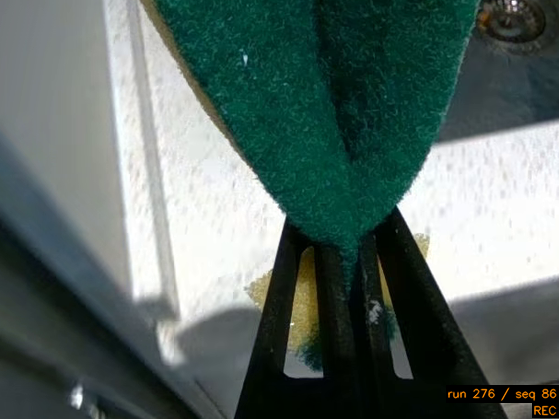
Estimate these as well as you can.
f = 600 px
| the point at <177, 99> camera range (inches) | 15 |
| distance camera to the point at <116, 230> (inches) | 11 |
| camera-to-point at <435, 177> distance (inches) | 14 |
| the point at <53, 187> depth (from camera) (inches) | 8 |
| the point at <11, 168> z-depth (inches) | 7 |
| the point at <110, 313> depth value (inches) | 11 |
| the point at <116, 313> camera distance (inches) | 11 |
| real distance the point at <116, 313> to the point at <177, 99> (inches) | 6 |
